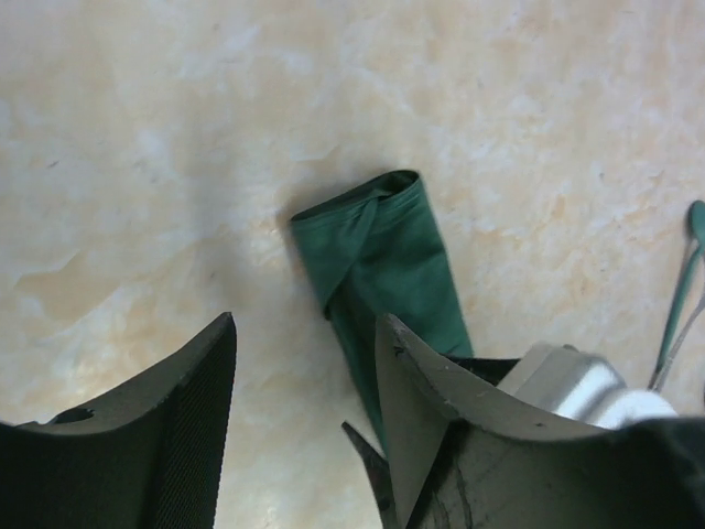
- How far past the fingertips, in the pointing direction, is the cloth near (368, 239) (cm)?
- Roughly 10.7 cm
- Is the gripper pointing at the cloth tightly enough, meaning within 5 cm? Write 1 for yes and 0 for no.
- 0
